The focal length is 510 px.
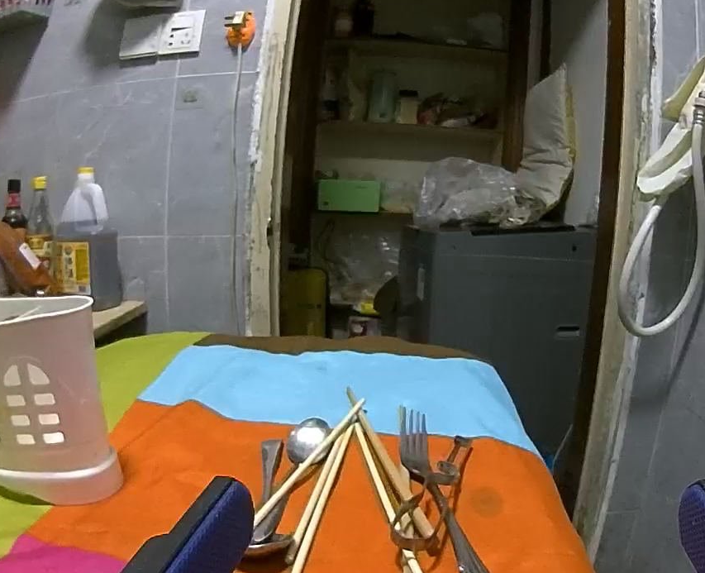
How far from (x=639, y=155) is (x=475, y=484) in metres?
0.81

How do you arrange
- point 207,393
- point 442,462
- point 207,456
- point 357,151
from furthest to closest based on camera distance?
point 357,151, point 207,393, point 207,456, point 442,462

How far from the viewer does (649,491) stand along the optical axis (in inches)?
35.88

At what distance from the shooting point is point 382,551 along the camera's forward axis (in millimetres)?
258

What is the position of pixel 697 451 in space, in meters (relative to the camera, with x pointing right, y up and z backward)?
(0.640, -0.309, -0.758)

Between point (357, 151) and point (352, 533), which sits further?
point (357, 151)

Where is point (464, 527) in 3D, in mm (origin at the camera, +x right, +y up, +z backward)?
(63, -145, -277)

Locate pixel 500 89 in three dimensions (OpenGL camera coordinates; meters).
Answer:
(0.610, 0.877, -2.051)

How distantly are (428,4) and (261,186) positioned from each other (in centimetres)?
162.4

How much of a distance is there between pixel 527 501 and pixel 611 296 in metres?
0.77

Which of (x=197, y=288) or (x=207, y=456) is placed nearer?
(x=207, y=456)

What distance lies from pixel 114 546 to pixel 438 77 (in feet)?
7.13

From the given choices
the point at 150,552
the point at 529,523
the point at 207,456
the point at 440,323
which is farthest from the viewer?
the point at 440,323

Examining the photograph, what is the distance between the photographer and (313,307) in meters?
1.93

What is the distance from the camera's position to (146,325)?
3.047 feet

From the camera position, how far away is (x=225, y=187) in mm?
891

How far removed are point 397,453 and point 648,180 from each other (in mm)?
690

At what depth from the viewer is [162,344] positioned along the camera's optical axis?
0.61 metres

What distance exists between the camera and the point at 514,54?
6.380 feet

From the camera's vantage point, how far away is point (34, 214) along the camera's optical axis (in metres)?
0.88

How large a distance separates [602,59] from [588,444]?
1.12m

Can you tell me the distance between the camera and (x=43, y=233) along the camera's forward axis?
2.929ft
